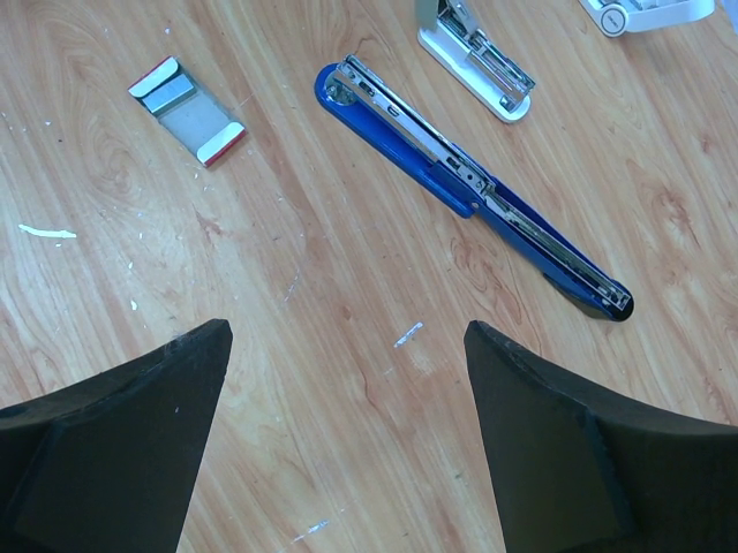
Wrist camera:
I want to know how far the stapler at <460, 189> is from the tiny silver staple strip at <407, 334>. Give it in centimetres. Close to 11.1 cm.
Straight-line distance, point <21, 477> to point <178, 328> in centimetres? Roughly 24.8 cm in a straight line.
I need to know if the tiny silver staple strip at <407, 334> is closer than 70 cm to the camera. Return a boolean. True
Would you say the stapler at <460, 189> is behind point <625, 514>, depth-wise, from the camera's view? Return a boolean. True
